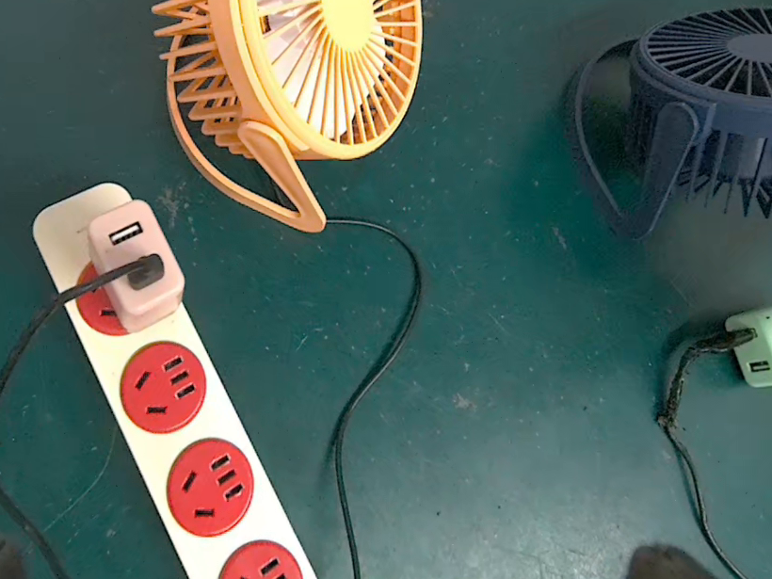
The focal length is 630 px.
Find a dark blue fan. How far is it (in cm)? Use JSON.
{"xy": [766, 92], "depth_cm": 31.7}
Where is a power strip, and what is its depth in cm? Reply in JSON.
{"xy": [189, 442], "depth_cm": 27.0}
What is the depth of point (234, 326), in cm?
31.8
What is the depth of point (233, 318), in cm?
31.9
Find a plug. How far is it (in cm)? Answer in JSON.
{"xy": [126, 238], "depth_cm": 24.4}
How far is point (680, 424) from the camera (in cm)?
36.2
